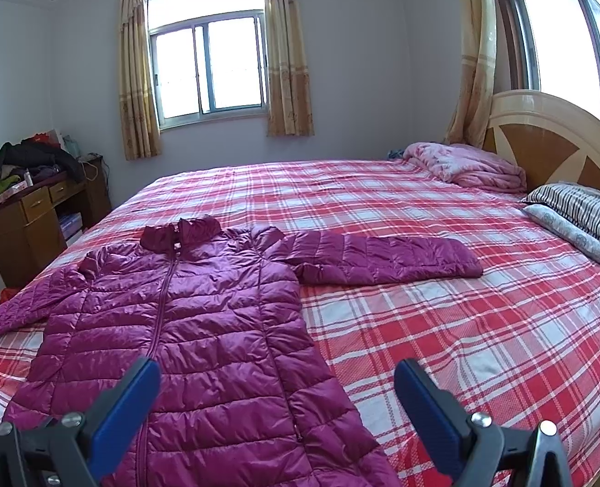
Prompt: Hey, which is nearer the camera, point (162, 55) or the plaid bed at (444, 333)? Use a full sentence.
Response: Looking at point (162, 55) and the plaid bed at (444, 333), the camera sits closer to the plaid bed at (444, 333).

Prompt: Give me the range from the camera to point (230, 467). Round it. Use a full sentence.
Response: The camera depth at point (230, 467) is 19 centimeters.

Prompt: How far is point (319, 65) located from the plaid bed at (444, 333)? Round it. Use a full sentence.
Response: As the crow flies, point (319, 65) to the plaid bed at (444, 333) is 231 centimeters.

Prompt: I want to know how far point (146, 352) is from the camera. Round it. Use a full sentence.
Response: Point (146, 352) sits 30 centimeters from the camera.

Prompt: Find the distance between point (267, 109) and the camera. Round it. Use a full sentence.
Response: Point (267, 109) lies at roughly 215 centimeters from the camera.

